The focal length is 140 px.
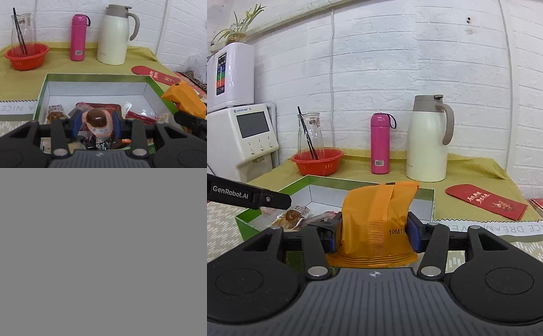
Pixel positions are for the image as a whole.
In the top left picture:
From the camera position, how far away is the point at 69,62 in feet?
1.819

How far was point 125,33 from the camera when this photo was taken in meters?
0.525

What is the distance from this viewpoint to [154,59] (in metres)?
0.703

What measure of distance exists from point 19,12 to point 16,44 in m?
0.186

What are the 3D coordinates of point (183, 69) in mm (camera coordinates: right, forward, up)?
(628, 914, 113)

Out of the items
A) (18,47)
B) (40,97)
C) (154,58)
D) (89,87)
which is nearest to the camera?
(40,97)

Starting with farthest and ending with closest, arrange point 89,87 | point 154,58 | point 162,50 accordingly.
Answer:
point 162,50 > point 154,58 > point 89,87

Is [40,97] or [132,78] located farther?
[132,78]

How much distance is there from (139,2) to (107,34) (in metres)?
0.270

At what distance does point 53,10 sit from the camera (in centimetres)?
49.3

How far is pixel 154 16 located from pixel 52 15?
52.5 centimetres

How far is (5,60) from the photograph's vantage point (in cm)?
48.1

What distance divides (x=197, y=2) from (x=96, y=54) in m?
0.811

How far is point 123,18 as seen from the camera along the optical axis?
49.5 centimetres

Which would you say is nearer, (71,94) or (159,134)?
(159,134)

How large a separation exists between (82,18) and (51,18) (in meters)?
0.151

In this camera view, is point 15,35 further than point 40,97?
Yes

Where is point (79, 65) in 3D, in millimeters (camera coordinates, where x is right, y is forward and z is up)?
(-99, 541, 77)

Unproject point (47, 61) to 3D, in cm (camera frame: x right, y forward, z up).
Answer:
(-23.3, 52.3, 9.3)

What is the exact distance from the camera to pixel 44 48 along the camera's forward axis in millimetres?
503

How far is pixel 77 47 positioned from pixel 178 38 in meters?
0.653

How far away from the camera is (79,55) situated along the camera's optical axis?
0.562 meters

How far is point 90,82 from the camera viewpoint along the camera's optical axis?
1.114ft
